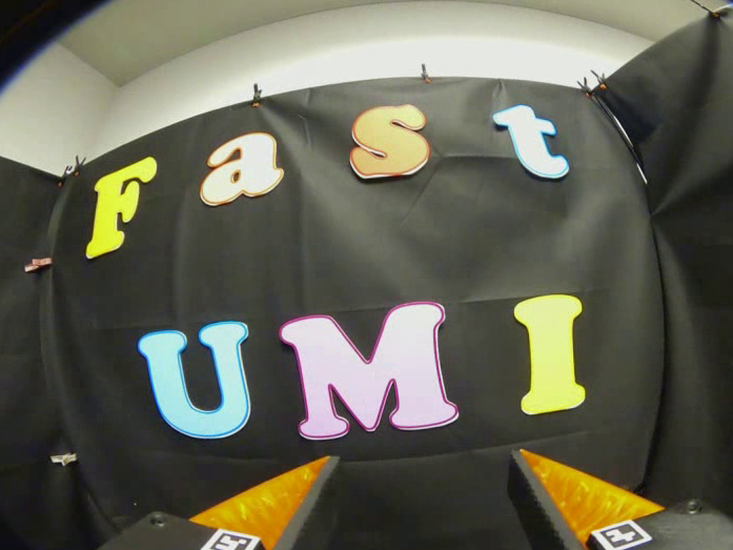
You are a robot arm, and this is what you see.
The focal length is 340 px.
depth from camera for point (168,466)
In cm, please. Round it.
Somewhere near 69 cm.
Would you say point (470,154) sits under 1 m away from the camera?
yes
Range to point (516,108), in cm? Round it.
Approximately 84 cm.
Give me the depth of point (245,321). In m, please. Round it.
Its depth is about 0.76 m.
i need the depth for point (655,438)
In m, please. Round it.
Roughly 0.57 m.
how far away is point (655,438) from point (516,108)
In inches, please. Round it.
They're about 45 in apart.
